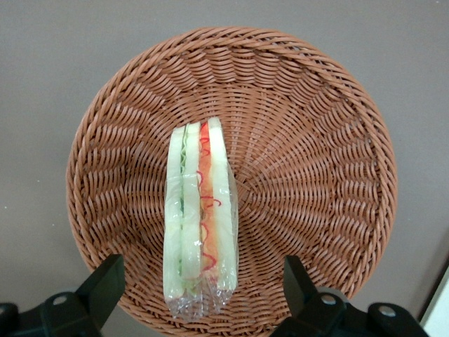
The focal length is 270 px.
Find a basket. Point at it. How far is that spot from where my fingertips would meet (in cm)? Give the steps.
Where the fingertips would meet: at (206, 259), depth ≈ 16.3 cm
Basket: at (315, 182), depth ≈ 28.0 cm
Ahead = object depth − fingertip depth = 28.0 − 16.3 = 11.7 cm
Right of the fingertips ≈ 10.4 cm
Down from the fingertips ≈ -4.1 cm
Distance = √(ahead² + right² + down²) = √(11.7² + 10.4² + (-4.1)²) = 16.2 cm
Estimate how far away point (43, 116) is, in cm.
28.2
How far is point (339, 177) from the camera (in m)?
0.278
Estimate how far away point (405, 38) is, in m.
0.274
